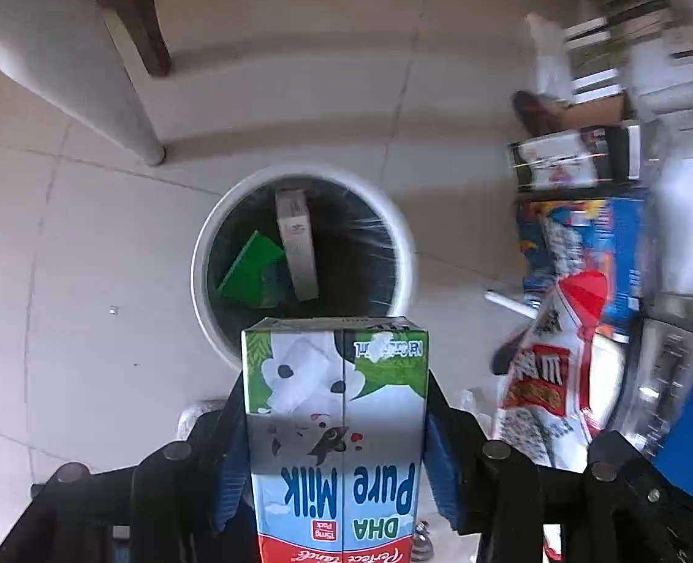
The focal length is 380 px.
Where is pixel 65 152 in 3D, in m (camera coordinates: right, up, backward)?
(-0.491, 0.229, -0.494)

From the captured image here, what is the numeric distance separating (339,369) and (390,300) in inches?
14.27

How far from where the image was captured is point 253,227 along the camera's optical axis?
0.44 m

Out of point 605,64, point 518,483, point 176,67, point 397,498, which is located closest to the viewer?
point 518,483

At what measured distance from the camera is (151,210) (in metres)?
0.56

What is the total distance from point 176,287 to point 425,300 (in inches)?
18.65

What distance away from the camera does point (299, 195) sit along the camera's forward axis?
1.411ft

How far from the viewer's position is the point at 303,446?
0.303ft

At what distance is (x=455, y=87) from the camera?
27.89 inches

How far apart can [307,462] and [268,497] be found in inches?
0.67

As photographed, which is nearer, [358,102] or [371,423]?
[371,423]

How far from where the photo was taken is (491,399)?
0.84 meters

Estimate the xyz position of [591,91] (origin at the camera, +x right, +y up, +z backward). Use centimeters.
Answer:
(65.1, 49.6, -73.8)

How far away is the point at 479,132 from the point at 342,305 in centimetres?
50.2

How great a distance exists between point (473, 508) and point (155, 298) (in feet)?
2.05

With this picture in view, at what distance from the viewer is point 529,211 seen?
29.47 inches

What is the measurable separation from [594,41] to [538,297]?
0.72 meters

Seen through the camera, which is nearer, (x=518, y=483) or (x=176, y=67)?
(x=518, y=483)

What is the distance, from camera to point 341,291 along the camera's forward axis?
56.0cm

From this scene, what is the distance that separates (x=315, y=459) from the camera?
0.302 ft

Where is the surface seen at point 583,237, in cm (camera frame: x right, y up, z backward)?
(46.0, 8.5, -61.9)

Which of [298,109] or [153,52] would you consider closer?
[153,52]

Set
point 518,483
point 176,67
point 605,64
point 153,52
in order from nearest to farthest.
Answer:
point 518,483 < point 153,52 < point 176,67 < point 605,64
